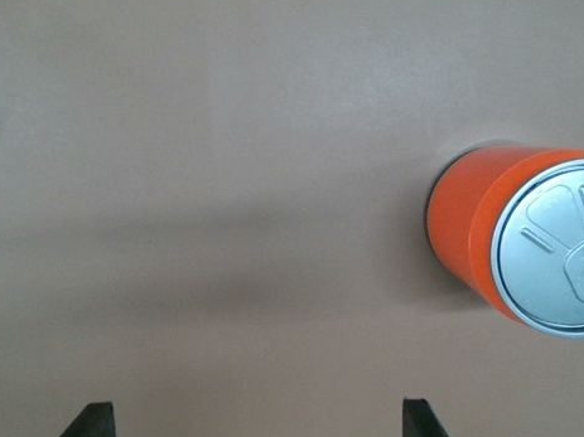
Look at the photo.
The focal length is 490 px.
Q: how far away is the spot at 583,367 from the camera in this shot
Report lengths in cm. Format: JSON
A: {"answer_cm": 66.0}
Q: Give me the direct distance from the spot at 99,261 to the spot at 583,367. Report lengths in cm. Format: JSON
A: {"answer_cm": 67.7}
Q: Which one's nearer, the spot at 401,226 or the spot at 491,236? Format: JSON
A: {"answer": "spot at 491,236"}
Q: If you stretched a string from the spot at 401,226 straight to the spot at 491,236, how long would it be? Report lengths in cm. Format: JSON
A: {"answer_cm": 20.1}
